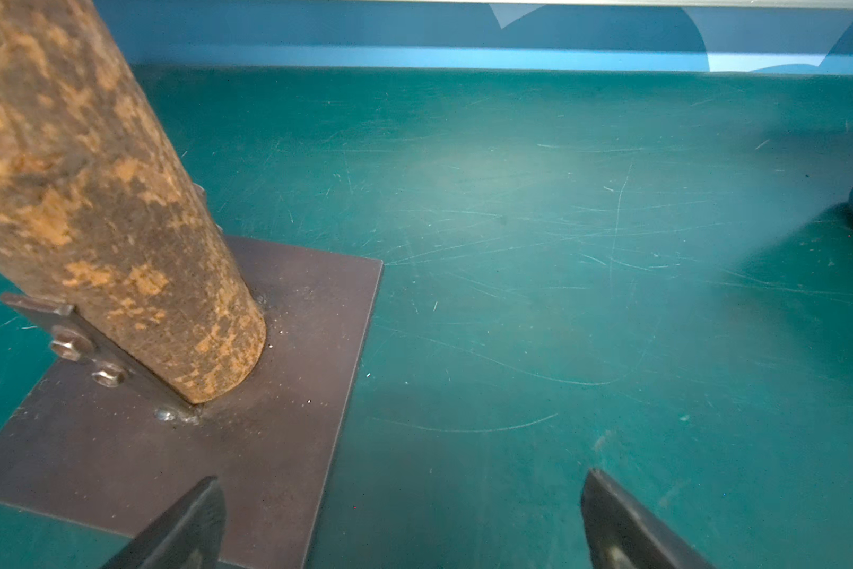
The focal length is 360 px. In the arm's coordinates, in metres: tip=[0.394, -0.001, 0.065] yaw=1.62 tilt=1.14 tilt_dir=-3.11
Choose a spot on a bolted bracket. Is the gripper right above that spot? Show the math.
Bolted bracket: pixel (79, 343)
Going straight down, the gripper lands at: (396, 500)
Error right in the picture ~ -0.093 m
Error up in the picture ~ 0.028 m
Picture right, in the arm's axes = (cos(yaw), sin(yaw)) = (cos(1.62), sin(1.62)) = (-0.049, 0.999)
Picture up, in the arm's axes = (-sin(yaw), cos(yaw)) = (-0.999, -0.049)
Move = error right * picture right + error up * picture up = -0.093 * (-0.049, 0.999) + 0.028 * (-0.999, -0.049) = (-0.023, -0.094) m
Goal = tip + move = (0.394, -0.001) + (-0.023, -0.094) = (0.371, -0.095) m
Length of the move = sqrt((-0.023)**2 + (-0.094)**2) = 0.097 m
Lined up (within 0.02 m)? 0.097 >= 0.02, so no
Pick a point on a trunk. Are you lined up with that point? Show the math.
Trunk: pixel (63, 181)
Going straight down, the gripper lands at: (396, 500)
Error right in the picture ~ -0.075 m
Error up in the picture ~ 0.042 m
Picture right, in the arm's axes = (cos(yaw), sin(yaw)) = (cos(1.62), sin(1.62)) = (-0.049, 0.999)
Picture up, in the arm's axes = (-sin(yaw), cos(yaw)) = (-0.999, -0.049)
Move = error right * picture right + error up * picture up = -0.075 * (-0.049, 0.999) + 0.042 * (-0.999, -0.049) = (-0.038, -0.077) m
Goal = tip + move = (0.394, -0.001) + (-0.038, -0.077) = (0.356, -0.078) m
Length of the move = sqrt((-0.038)**2 + (-0.077)**2) = 0.086 m
Lined up (within 0.02 m)? 0.086 >= 0.02, so no
